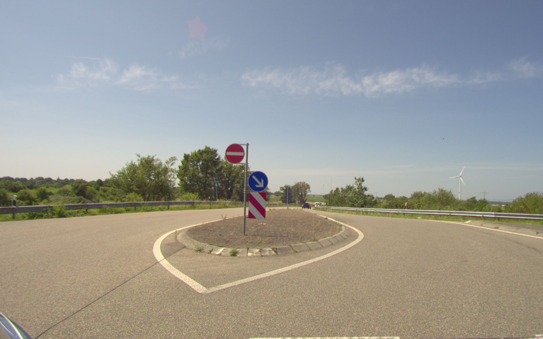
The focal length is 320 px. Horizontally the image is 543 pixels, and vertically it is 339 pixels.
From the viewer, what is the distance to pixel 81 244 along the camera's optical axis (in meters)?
8.51

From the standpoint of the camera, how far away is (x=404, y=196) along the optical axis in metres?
36.7

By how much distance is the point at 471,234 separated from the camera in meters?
10.8

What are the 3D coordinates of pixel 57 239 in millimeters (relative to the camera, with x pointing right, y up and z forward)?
(-6001, -1927, 9190)

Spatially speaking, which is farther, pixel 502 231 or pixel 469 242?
pixel 502 231

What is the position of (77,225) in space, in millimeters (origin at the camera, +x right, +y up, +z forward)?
(-7481, -2128, 12649)

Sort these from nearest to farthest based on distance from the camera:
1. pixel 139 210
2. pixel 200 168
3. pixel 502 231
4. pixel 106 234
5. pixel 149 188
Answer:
pixel 106 234 < pixel 502 231 < pixel 139 210 < pixel 149 188 < pixel 200 168

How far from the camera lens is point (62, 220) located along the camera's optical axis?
50.4 ft

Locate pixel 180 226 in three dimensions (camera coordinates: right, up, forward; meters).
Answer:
(-3.64, -2.23, 13.10)

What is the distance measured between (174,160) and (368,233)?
29.4 meters

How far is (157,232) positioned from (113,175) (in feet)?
79.8

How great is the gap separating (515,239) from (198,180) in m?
37.8

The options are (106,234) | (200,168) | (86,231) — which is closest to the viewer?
(106,234)

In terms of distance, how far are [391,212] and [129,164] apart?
2613 cm

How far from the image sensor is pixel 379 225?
13749mm

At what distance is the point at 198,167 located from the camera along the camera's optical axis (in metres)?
47.1

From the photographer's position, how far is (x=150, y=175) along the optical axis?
103 ft

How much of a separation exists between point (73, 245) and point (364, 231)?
9123 millimetres

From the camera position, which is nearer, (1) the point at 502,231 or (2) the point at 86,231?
(2) the point at 86,231

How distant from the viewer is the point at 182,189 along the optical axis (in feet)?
153

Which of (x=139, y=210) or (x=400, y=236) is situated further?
(x=139, y=210)

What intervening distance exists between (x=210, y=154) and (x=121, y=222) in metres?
31.9

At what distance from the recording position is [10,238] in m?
9.38
